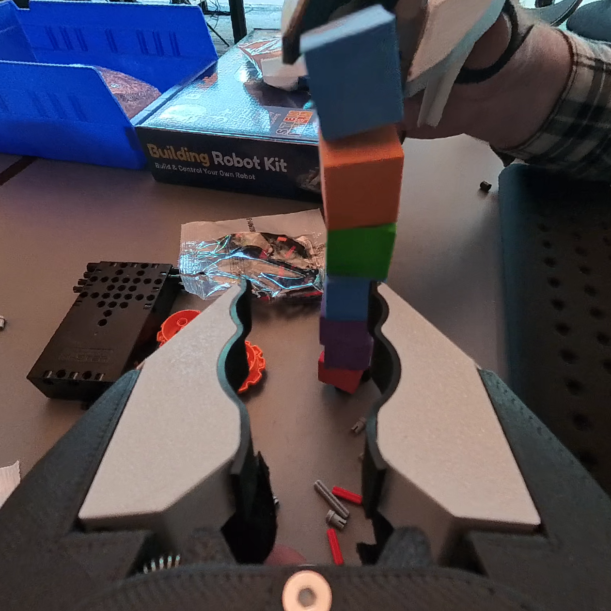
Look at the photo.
i need the depth for point (188, 498)
Answer in mm. No need to be exact.
=> 63 millimeters.
what depth is the black perforated block at pixel (106, 330) at
Answer in mm. No need to be exact.
=> 254 millimeters.
Quick one: depth of the blue bin at pixel (11, 98)? Answer in mm. No need to be exact.
=> 404 millimeters.
I want to know how far the kit box at pixel (217, 159) is from the camera. Answer in mm. No need to be exact.
=> 378 millimeters.
distance from camera to point (43, 120)? Answer in mm. No need to be exact.
=> 415 millimeters.
